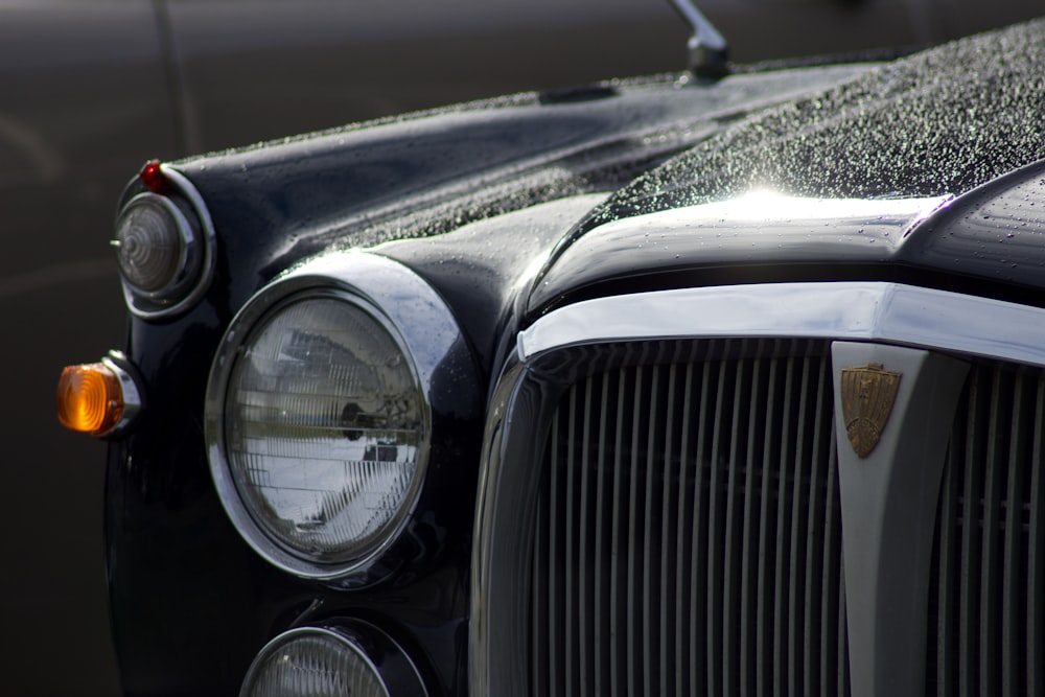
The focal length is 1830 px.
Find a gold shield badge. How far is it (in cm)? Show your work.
Pixel: (867, 404)
Endpoints: (860, 457), (874, 363)
Apparent span = √((874 - 860)² + (457 - 363)²) = 95 px
Real span ≈ 5.2 cm
Depth = focal length × real span / apparent span = 1830 × 5.2 / 95 = 100.2 cm
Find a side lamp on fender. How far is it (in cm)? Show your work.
Pixel: (99, 396)
Endpoints: (59, 412), (138, 381)
Apparent span = √((138 - 59)² + (412 - 381)²) = 85 px
Real span ≈ 6.3 cm
Depth = focal length × real span / apparent span = 1830 × 6.3 / 85 = 135.6 cm
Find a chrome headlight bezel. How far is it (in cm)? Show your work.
Pixel: (412, 340)
Endpoints: (296, 575), (380, 258)
Apparent span = √((380 - 296)² + (575 - 258)²) = 328 px
Real span ≈ 21.8 cm
Depth = focal length × real span / apparent span = 1830 × 21.8 / 328 = 121.6 cm
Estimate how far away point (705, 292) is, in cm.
107.0
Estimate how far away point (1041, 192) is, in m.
1.053
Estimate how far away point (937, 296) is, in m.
1.007
